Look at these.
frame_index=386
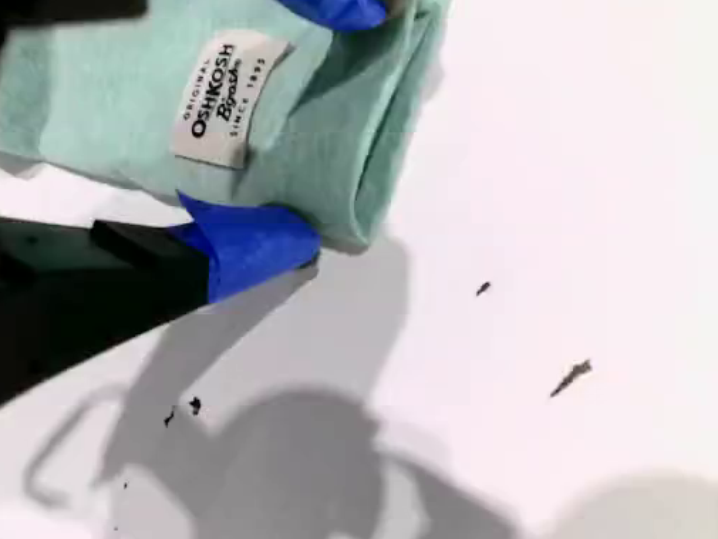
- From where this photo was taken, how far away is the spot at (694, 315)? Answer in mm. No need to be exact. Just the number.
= 71
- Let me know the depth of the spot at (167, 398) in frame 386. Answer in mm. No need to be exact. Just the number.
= 107
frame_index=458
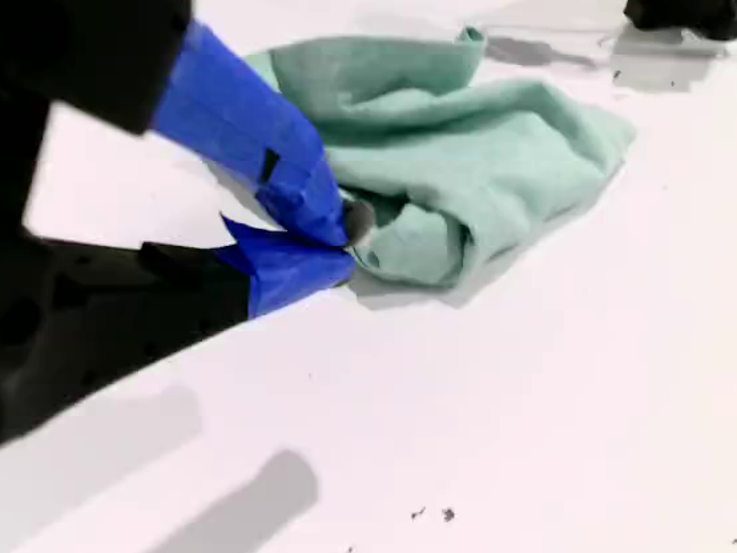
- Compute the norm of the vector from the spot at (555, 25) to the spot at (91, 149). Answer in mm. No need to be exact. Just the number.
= 240
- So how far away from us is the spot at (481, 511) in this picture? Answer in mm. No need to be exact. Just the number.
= 105
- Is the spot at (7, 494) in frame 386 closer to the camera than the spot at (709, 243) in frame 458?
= Yes
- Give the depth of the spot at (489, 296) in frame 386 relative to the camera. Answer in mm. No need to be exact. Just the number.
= 81
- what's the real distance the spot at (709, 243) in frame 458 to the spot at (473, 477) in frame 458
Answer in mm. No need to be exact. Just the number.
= 108
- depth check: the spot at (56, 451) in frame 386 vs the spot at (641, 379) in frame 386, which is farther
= spot at (56, 451) in frame 386
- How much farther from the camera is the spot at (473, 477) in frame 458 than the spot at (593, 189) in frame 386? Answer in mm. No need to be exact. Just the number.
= 32
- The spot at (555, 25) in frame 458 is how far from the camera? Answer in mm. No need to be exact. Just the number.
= 283
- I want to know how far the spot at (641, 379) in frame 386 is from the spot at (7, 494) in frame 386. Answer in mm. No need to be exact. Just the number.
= 137
